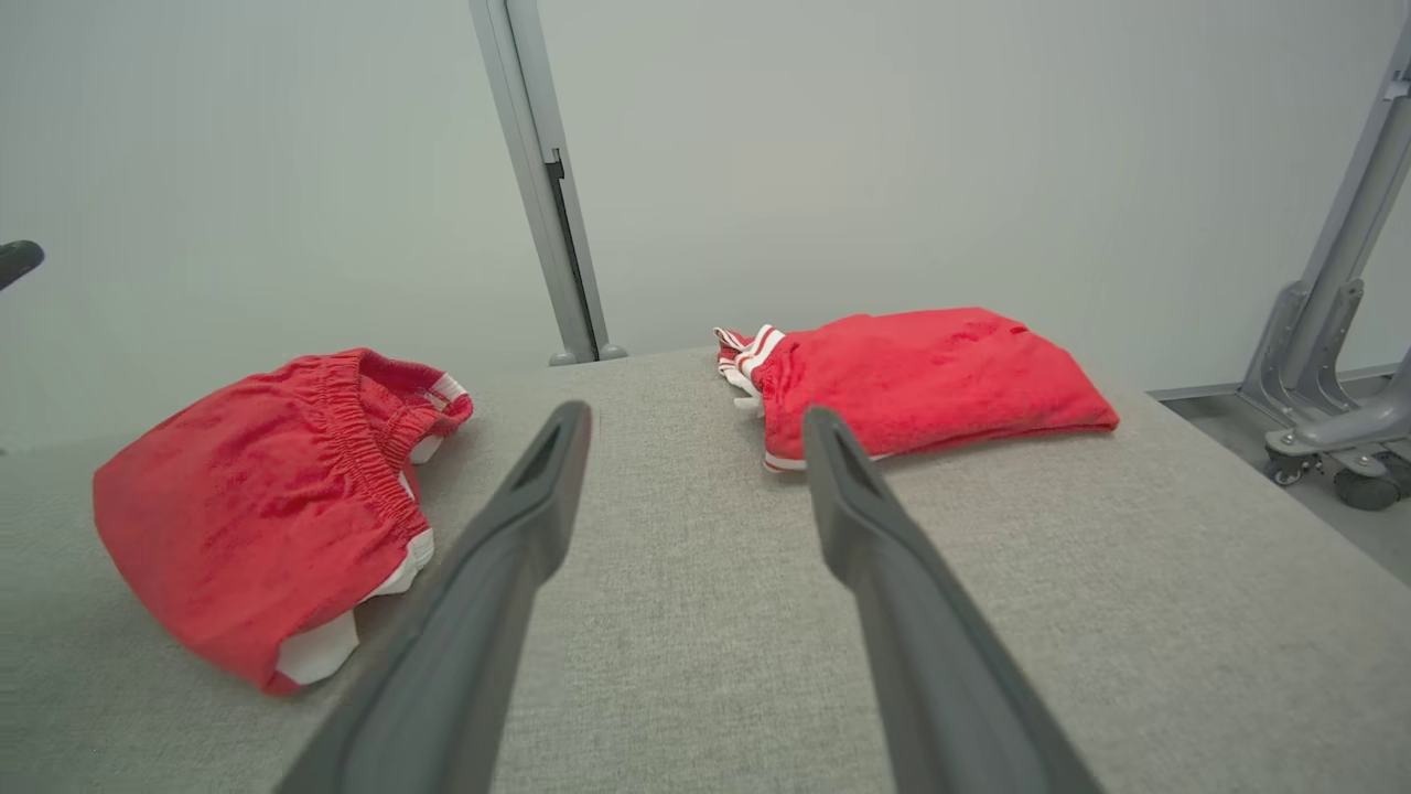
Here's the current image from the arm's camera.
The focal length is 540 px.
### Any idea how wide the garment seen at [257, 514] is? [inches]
Close to 6.2 inches.

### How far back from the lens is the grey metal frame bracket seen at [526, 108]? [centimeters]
60.6 centimeters, roughly.

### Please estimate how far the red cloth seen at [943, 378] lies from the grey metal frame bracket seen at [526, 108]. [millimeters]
Approximately 547 millimeters.

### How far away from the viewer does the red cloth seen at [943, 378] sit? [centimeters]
The depth is 30.6 centimeters.

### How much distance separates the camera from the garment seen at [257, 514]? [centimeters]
Looks like 22.5 centimeters.

